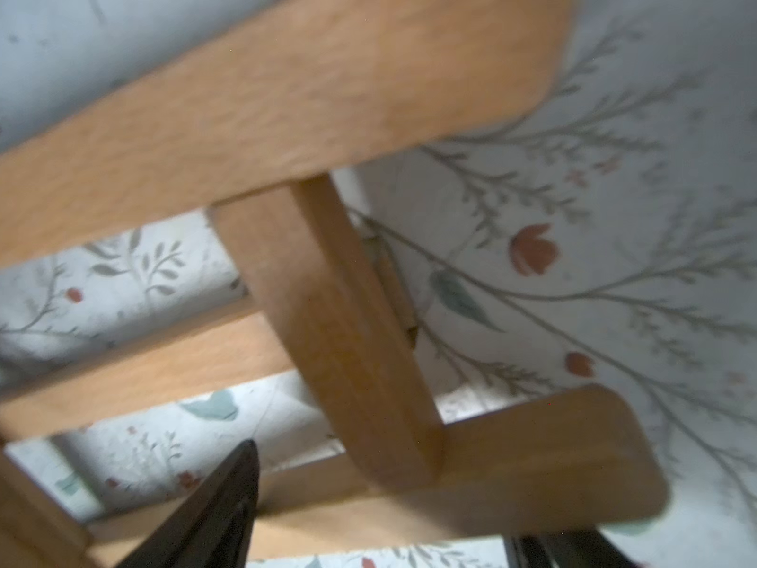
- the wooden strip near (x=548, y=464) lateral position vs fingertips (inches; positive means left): -1.1
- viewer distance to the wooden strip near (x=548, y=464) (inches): 2.2
